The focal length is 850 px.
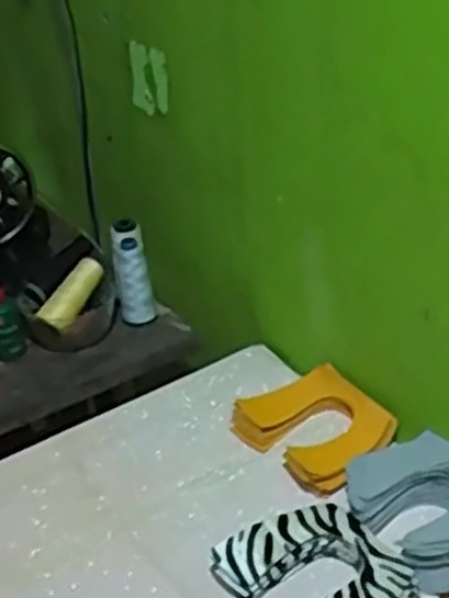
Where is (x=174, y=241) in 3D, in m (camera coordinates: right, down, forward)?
(-0.070, -0.077, 1.205)

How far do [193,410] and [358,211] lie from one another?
29.0 centimetres

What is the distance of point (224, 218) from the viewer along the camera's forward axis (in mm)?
1047

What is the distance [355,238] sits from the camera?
857 millimetres

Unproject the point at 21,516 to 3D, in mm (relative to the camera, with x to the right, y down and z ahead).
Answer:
(-199, 214, 827)

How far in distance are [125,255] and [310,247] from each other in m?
0.266

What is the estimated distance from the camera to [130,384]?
1.055m

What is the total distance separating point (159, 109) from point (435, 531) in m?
0.626

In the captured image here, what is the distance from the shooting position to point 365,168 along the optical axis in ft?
2.596

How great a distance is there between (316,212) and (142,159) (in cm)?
39.8

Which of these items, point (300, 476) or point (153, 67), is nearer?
point (300, 476)

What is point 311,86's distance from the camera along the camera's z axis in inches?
31.54

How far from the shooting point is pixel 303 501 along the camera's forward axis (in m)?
0.811

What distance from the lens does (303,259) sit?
0.945m

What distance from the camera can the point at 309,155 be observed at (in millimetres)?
845

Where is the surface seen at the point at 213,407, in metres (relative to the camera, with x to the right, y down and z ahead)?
(-0.012, 0.122, 0.947)

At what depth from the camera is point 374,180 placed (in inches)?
30.93

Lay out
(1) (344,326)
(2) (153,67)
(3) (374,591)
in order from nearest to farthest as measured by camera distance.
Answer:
(3) (374,591) < (1) (344,326) < (2) (153,67)

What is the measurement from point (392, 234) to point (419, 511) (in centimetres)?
26.1

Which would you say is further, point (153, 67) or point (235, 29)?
point (153, 67)

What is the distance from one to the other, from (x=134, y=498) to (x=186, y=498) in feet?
0.172

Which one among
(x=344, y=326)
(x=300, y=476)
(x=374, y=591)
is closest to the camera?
(x=374, y=591)

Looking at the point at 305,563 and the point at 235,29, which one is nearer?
the point at 305,563
